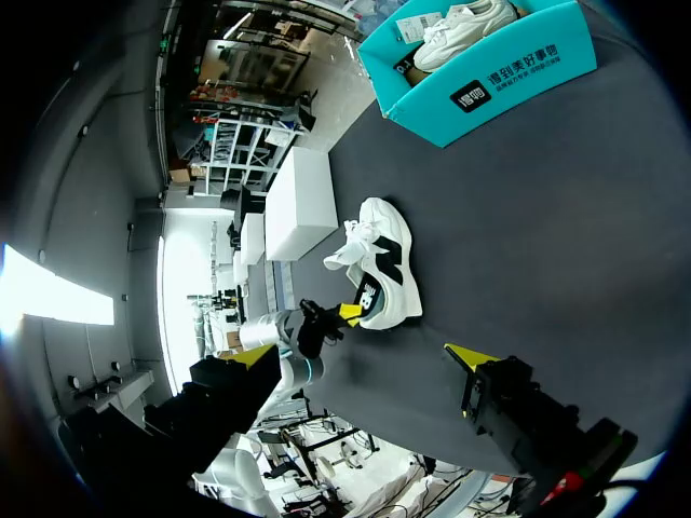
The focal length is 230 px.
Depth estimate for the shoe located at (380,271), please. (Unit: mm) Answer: 421
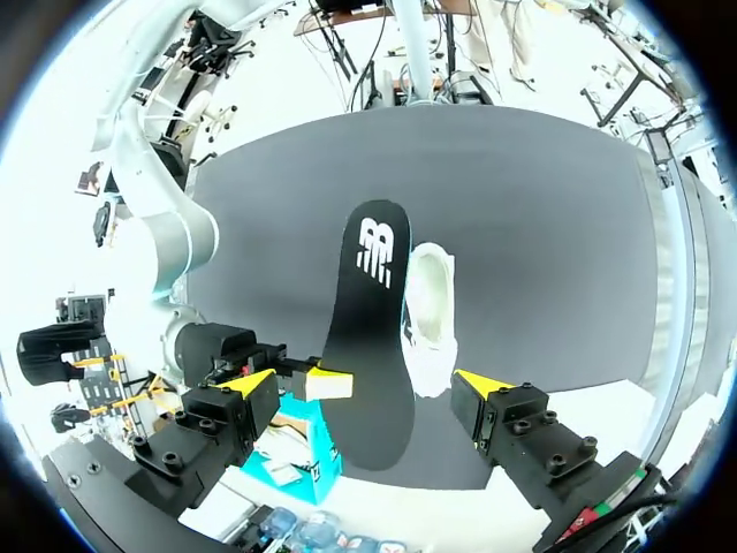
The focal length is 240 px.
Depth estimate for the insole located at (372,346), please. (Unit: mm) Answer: 197
